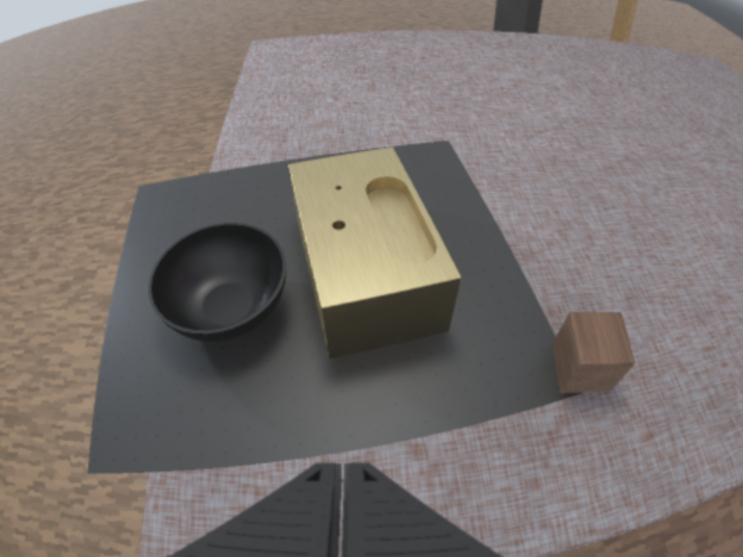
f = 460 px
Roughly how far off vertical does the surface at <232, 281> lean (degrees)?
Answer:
about 85°
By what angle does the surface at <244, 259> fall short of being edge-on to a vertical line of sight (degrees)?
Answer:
about 42°
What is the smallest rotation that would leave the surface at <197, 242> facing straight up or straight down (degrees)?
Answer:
about 74°
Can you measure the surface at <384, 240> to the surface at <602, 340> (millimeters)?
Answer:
about 208 mm
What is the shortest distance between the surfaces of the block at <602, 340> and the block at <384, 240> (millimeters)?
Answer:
about 102 mm
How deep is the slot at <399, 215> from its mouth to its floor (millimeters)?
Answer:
about 14 mm
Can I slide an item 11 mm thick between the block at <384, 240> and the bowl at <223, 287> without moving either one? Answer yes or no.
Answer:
yes
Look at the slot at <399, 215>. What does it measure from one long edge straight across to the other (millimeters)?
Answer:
about 42 mm
